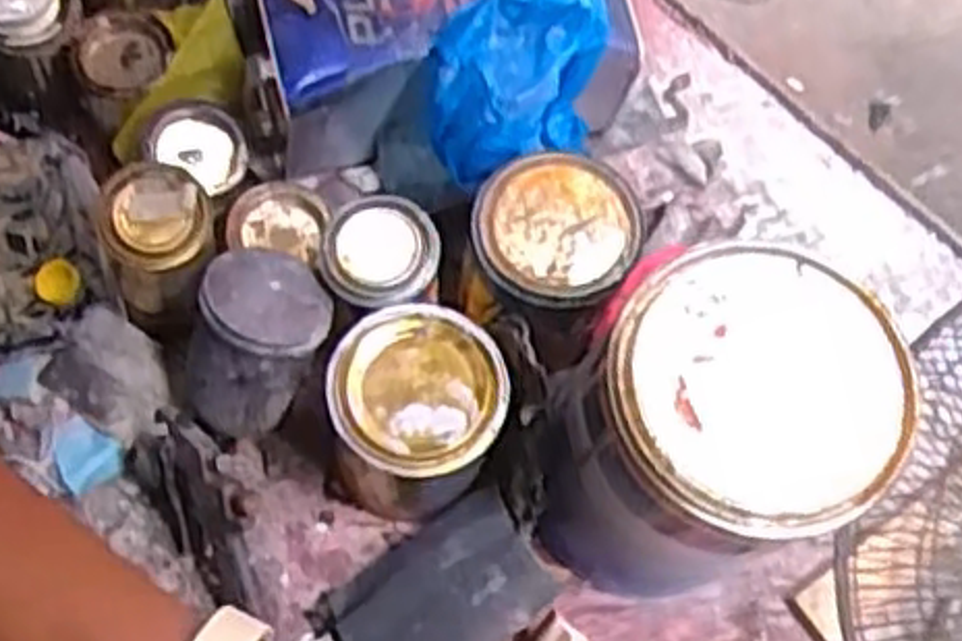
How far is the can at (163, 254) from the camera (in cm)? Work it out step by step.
Edges: (153, 163), (153, 327)
True span ≈ 10.5 cm
Span in pixels = 327 - 163 = 164 px
Focal length ≈ 1190 px
Depth = focal length × true span / span in pixels = 1190 × 10.5 / 164 = 76.2 cm
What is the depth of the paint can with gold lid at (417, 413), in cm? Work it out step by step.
Edges: (417, 304), (417, 523)
True span ≈ 14.0 cm
Span in pixels = 523 - 304 = 219 px
Depth = focal length × true span / span in pixels = 1190 × 14.0 / 219 = 76.1 cm
